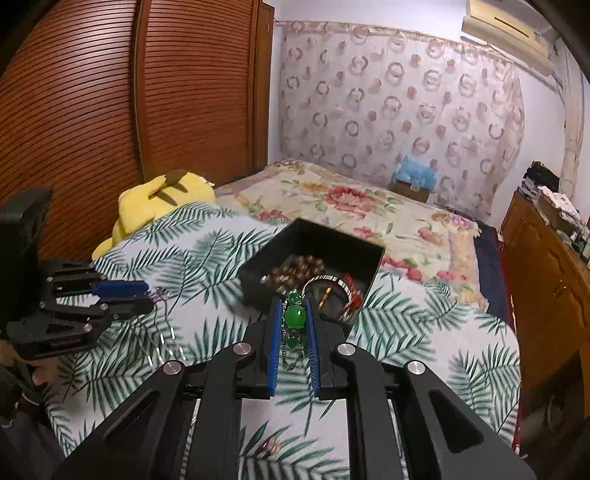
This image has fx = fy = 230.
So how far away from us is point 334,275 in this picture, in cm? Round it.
Roughly 31 centimetres from the viewpoint.

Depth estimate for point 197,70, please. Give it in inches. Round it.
Point 197,70 sits about 29 inches away.

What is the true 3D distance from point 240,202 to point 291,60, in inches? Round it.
My estimate is 70 inches.

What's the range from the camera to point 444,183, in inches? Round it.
About 64 inches from the camera.

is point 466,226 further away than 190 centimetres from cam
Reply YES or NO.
NO.

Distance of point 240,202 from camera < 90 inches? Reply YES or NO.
YES.

